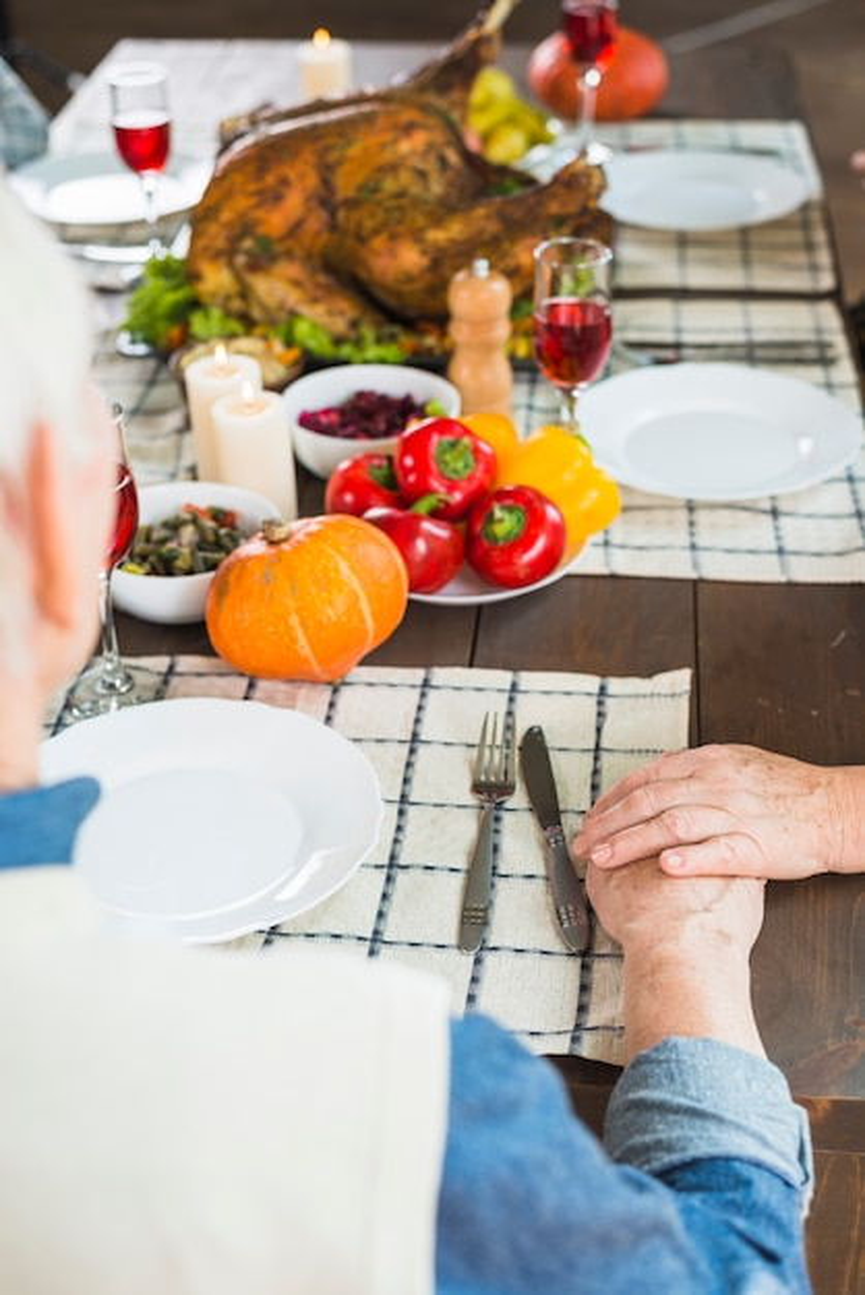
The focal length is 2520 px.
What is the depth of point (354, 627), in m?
1.837
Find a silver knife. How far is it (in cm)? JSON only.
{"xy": [555, 840], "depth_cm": 169.3}
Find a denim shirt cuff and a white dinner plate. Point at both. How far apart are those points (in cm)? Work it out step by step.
Denim shirt cuff: at (708, 1111), depth ≈ 144.4 cm
White dinner plate: at (216, 814), depth ≈ 170.8 cm
Gap across the image ≈ 34.1 cm
Depth gap = 170.8 - 144.4 = 26.4 cm
Total distance = √(gap across the image² + depth gap²) = √(34.1² + 26.4²) = 43.1 cm
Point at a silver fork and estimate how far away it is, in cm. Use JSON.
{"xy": [489, 797], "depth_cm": 173.7}
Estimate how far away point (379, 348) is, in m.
2.321
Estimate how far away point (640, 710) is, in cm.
183.1
